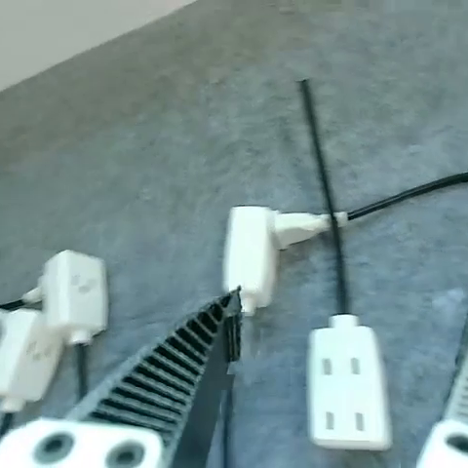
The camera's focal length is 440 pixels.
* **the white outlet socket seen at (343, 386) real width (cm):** 3.5
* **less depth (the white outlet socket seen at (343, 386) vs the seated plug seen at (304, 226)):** white outlet socket
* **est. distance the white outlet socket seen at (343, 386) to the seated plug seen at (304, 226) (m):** 0.099
